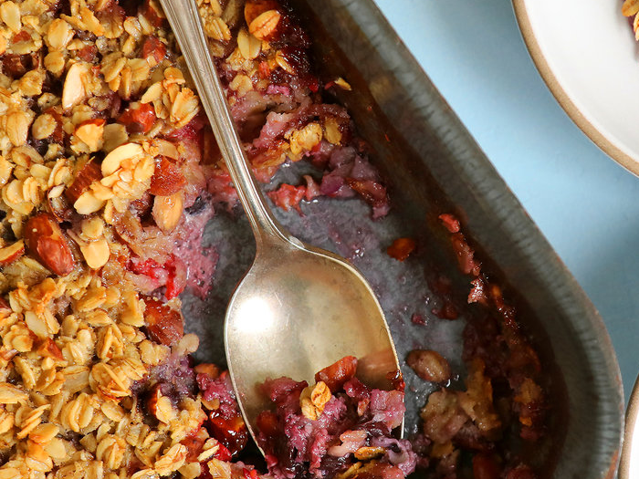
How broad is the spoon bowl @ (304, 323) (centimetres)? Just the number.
4.4
